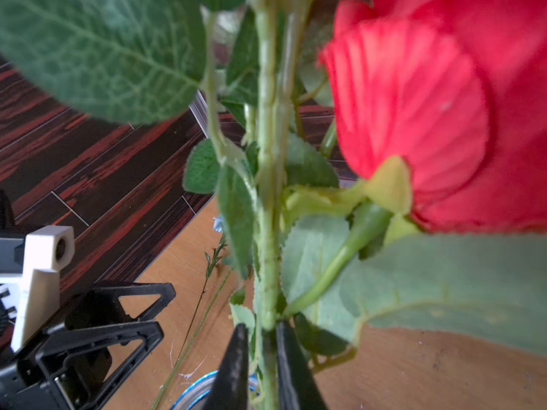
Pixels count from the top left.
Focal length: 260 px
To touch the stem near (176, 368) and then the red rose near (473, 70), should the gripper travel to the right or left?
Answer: right
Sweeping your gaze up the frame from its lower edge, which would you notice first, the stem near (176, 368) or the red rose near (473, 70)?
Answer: the stem
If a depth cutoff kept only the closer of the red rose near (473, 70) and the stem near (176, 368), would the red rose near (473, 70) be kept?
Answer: yes
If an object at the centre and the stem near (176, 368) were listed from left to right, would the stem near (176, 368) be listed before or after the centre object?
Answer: before
